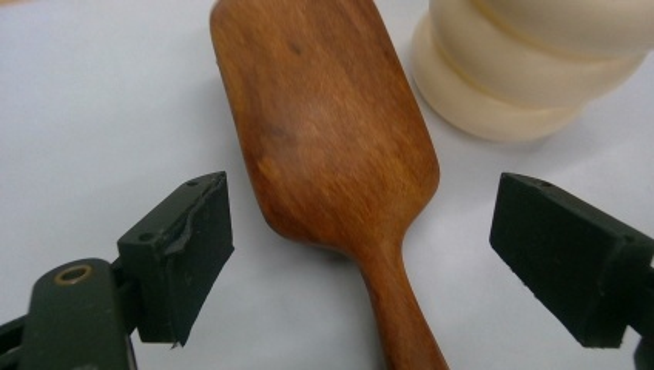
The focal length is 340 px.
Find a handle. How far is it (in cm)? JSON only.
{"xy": [412, 350], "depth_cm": 12.9}
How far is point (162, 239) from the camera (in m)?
0.066
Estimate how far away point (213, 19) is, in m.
0.155
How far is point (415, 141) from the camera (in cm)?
14.7
